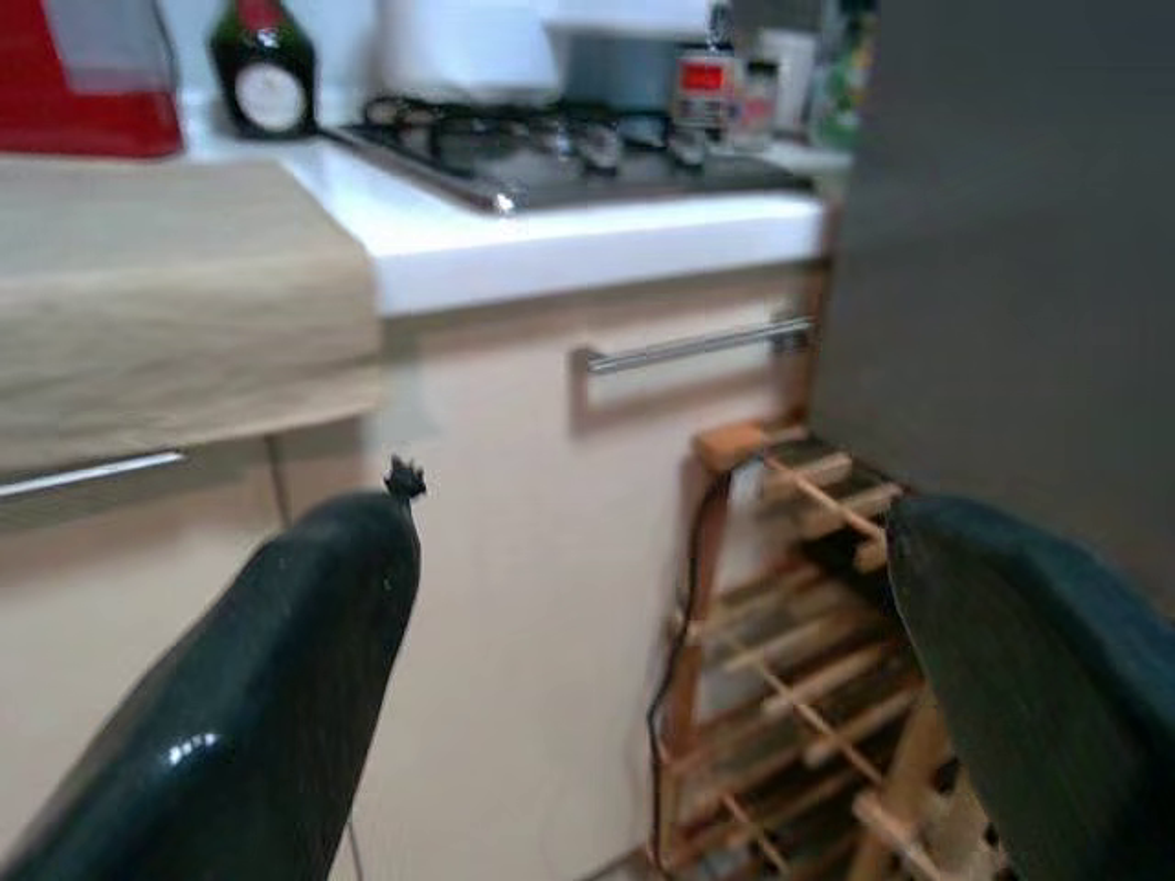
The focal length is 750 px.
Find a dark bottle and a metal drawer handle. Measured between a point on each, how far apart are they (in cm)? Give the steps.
Dark bottle: at (263, 55), depth ≈ 68.3 cm
Metal drawer handle: at (790, 331), depth ≈ 54.7 cm
Difference across the image ≈ 52.4 cm
Depth difference = 68.3 - 54.7 = 13.6 cm
Straight-line distance = sqrt(difference across the image^2 + depth difference^2) = sqrt(52.4^2 + 13.6^2) = 54.1 cm
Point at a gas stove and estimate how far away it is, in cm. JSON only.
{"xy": [564, 166], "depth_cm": 53.3}
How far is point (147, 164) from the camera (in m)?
0.558
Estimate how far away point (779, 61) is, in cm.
89.1
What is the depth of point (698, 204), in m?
0.499
